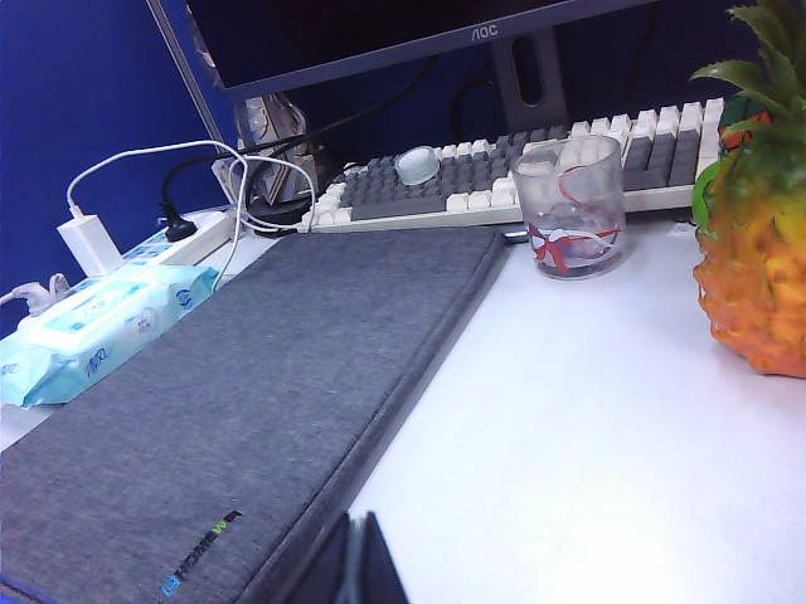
Where does the pineapple at (751, 229) sit, left or right, with respect to the gripper?

right

The pineapple at (751, 229) — how far ahead of the fingertips along the approach axis?

approximately 7.7 in

